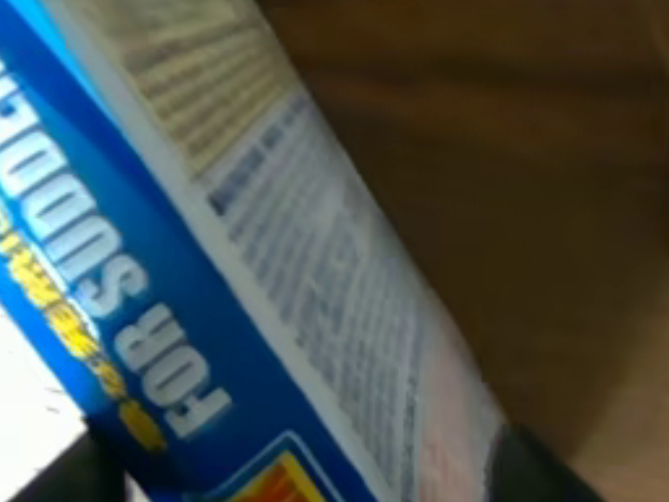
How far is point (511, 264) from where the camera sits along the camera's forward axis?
0.186 meters

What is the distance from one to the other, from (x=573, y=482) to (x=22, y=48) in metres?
0.063

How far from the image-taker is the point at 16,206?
2.79 inches

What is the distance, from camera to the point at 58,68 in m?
0.069

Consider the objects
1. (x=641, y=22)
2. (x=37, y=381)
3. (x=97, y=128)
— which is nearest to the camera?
(x=97, y=128)

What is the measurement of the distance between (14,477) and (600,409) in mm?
136

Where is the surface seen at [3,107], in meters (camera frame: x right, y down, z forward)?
(-0.028, -0.012, 0.069)

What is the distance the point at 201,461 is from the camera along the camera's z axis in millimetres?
78

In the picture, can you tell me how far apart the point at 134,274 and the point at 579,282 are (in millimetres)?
134

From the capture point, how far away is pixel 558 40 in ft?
0.566

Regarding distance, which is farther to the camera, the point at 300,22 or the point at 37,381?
the point at 37,381

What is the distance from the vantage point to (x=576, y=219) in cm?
18.3

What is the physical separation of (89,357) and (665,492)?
165 millimetres

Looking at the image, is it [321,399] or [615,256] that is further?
[615,256]

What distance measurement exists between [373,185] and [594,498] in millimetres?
110

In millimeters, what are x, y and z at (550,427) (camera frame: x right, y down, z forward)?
(49, 40, 196)

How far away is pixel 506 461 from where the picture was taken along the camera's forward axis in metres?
0.089

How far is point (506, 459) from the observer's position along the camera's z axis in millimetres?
90

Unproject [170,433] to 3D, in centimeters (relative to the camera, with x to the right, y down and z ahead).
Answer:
(-1.5, 1.6, 7.8)

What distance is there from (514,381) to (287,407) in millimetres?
124

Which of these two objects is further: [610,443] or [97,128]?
[610,443]

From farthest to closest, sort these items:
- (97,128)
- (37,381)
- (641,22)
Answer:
(37,381)
(641,22)
(97,128)

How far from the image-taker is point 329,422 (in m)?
0.079
